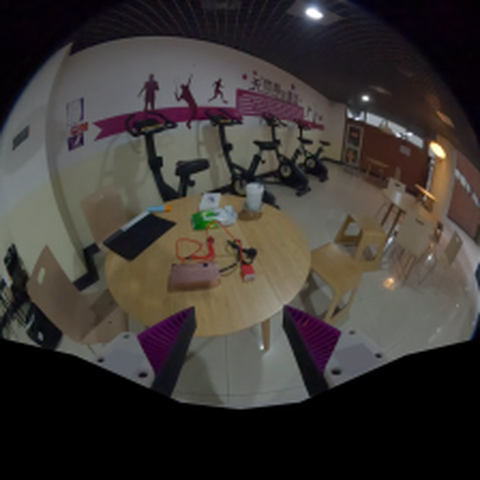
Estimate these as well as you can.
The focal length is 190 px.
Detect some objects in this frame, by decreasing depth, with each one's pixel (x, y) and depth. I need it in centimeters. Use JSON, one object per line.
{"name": "black exercise bike", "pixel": [313, 163], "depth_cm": 424.9}
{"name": "black exercise bike", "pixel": [288, 172], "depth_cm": 351.9}
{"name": "black exercise bike", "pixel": [221, 118], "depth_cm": 211.0}
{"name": "wooden chair", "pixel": [371, 232], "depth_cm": 150.1}
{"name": "black exercise bike", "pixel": [153, 123], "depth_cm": 144.4}
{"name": "wooden chair", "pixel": [103, 213], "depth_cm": 126.5}
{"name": "wooden chair", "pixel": [341, 273], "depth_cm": 111.0}
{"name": "white cup", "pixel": [253, 191], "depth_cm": 87.8}
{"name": "green tissue pack", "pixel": [200, 219], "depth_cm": 85.7}
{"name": "black folder", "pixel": [133, 238], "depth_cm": 75.7}
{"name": "red charger", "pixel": [247, 271], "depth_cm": 62.1}
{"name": "pink case", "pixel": [183, 277], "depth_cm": 57.0}

